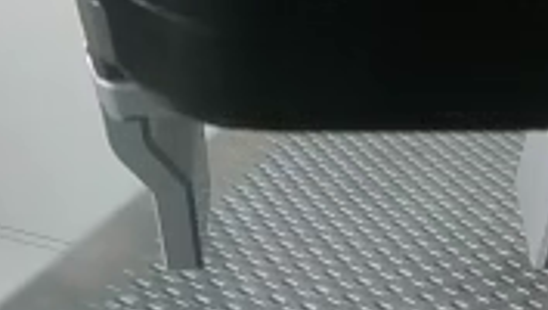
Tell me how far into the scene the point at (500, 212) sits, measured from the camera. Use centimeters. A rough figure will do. About 65 cm
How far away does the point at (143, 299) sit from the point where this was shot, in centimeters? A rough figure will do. About 55 cm
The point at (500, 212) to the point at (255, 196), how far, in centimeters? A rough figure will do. About 17 cm
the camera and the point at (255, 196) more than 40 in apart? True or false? False
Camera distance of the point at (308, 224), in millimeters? About 634 mm
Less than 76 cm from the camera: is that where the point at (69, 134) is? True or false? False
